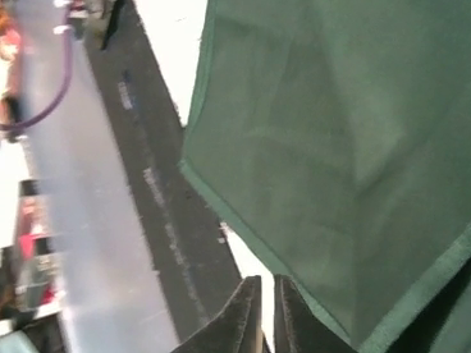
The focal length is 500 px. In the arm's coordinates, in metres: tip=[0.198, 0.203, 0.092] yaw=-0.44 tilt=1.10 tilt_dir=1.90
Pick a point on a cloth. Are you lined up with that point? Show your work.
Cloth: pixel (423, 86)
Going straight down, the gripper lands at: (431, 251)
Offset right in the image ≈ -0.007 m
Offset up in the image ≈ 0.063 m
Image right, in the arm's axes = (cos(yaw), sin(yaw)) = (cos(-0.44), sin(-0.44)) = (0.905, -0.426)
Image up, in the arm's axes = (-sin(yaw), cos(yaw)) = (0.426, 0.905)
Move = offset right · image right + offset up · image up = -0.007 · (0.905, -0.426) + 0.063 · (0.426, 0.905) = (0.021, 0.060) m
New position = tip + move = (0.198, 0.203) + (0.021, 0.060) = (0.219, 0.263) m
Distance to move = √(0.021² + 0.060²) = 0.064 m
Lined up (within 0.02 m)? 0.064 ≥ 0.02, so no
